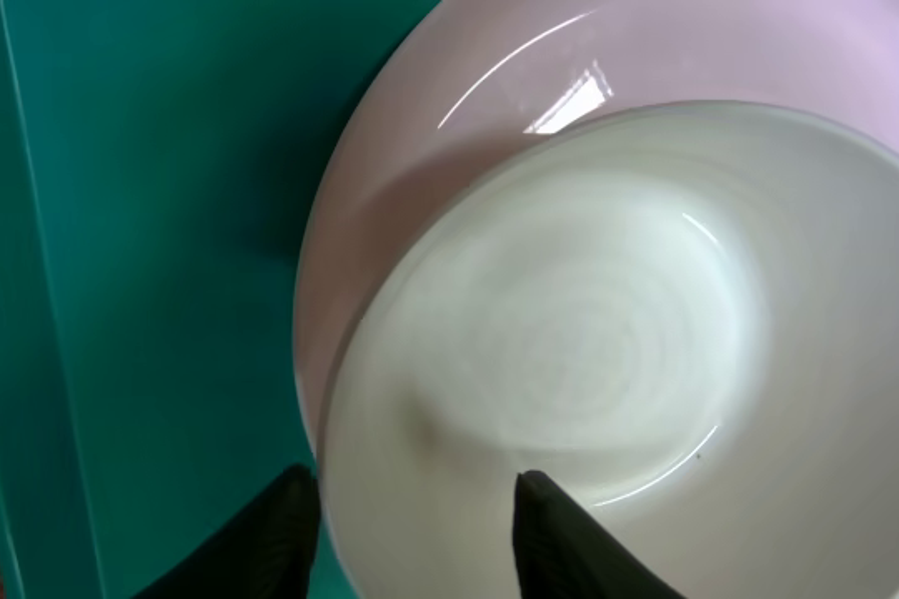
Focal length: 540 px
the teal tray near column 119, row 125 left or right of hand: left
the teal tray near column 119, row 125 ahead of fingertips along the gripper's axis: 5.7 cm
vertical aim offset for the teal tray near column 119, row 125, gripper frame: up 5.4 cm
